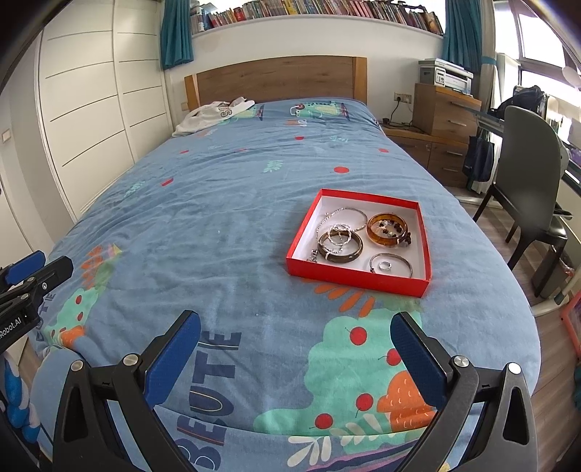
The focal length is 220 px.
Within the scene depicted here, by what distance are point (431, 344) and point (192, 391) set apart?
0.27 m

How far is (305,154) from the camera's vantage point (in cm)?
72.4

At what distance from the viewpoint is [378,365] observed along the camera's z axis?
0.709ft

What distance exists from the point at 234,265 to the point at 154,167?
2.550 feet

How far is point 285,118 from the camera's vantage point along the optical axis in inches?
48.97

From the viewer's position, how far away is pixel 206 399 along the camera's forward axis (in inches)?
8.12

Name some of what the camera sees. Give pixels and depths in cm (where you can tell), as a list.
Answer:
- dark brown bangle [341, 248]
- red box [358, 281]: 29.5 cm
- dark chair [527, 181]
- white garment [211, 114]: 131.0 cm
- amber bangle [387, 225]
- wooden headboard [280, 78]: 144.5 cm

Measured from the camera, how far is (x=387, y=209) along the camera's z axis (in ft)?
1.39

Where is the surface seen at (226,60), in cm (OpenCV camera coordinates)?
(-59.3, -160.2, 135.6)

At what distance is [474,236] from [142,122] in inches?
84.54

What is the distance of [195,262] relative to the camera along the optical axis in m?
0.36

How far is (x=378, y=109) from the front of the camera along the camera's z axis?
1.59 m

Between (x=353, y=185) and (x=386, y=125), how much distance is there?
140.6 cm

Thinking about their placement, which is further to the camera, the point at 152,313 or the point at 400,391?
the point at 152,313

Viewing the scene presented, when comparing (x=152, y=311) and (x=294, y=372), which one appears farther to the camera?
(x=152, y=311)

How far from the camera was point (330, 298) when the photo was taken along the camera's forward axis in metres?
0.29

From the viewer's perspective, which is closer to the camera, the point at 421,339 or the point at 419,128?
the point at 421,339

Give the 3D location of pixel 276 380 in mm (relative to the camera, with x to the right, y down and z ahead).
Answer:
(-21, 150, 220)
